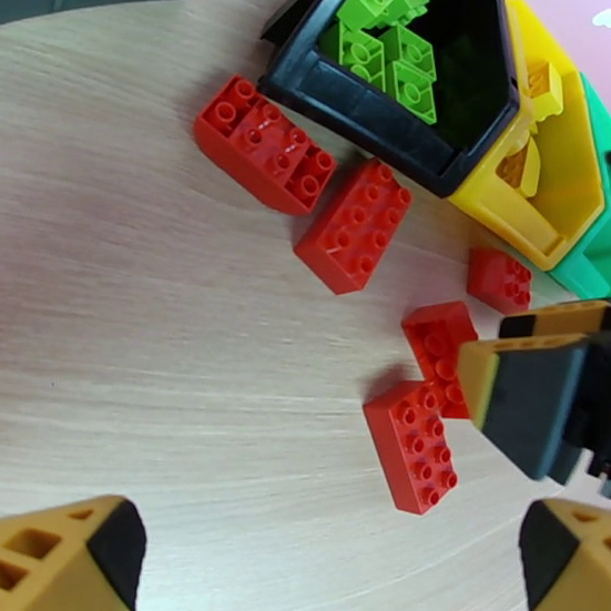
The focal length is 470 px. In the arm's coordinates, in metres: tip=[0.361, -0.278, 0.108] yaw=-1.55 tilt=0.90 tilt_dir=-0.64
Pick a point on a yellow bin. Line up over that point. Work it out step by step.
Yellow bin: pixel (508, 204)
Spot straight below the gripper: (176, 463)
Gap right in the picture ≈ 0.172 m
Gap up in the picture ≈ 0.135 m
Picture right, in the arm's axes = (cos(yaw), sin(yaw)) = (cos(-1.55), sin(-1.55)) = (0.021, -1.000)
Picture up, in the arm's axes = (-sin(yaw), cos(yaw)) = (1.000, 0.021)
Move = gap right · picture right + gap up · picture up = 0.172 · (0.021, -1.000) + 0.135 · (1.000, 0.021) = (0.139, -0.169) m
Goal = tip + move = (0.361, -0.278) + (0.139, -0.169) = (0.500, -0.447) m
Distance to move = √(0.139² + (-0.169)²) = 0.219 m
Lined up before moving (within 0.02 m)? 0.219 ≥ 0.02, so no
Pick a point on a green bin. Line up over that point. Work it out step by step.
Green bin: pixel (608, 248)
Spot straight below the gripper: (176, 463)
Gap right in the picture ≈ 0.369 m
Gap up in the picture ≈ 0.149 m
Picture right, in the arm's axes = (cos(yaw), sin(yaw)) = (cos(-1.55), sin(-1.55)) = (0.021, -1.000)
Picture up, in the arm's axes = (-sin(yaw), cos(yaw)) = (1.000, 0.021)
Move = gap right · picture right + gap up · picture up = 0.369 · (0.021, -1.000) + 0.149 · (1.000, 0.021) = (0.157, -0.366) m
Goal = tip + move = (0.361, -0.278) + (0.157, -0.366) = (0.518, -0.644) m
Distance to move = √(0.157² + (-0.366)²) = 0.398 m
Lined up before moving (within 0.02 m)? 0.398 ≥ 0.02, so no
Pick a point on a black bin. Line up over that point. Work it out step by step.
Black bin: pixel (368, 128)
Spot straight below the gripper: (176, 463)
Gap right in the picture ≈ 0.067 m
Gap up in the picture ≈ 0.148 m
Picture right, in the arm's axes = (cos(yaw), sin(yaw)) = (cos(-1.55), sin(-1.55)) = (0.021, -1.000)
Picture up, in the arm's axes = (-sin(yaw), cos(yaw)) = (1.000, 0.021)
Move = gap right · picture right + gap up · picture up = 0.067 · (0.021, -1.000) + 0.148 · (1.000, 0.021) = (0.149, -0.064) m
Goal = tip + move = (0.361, -0.278) + (0.149, -0.064) = (0.510, -0.342) m
Distance to move = √(0.149² + (-0.064)²) = 0.162 m
Lined up before moving (within 0.02 m)? 0.162 ≥ 0.02, so no
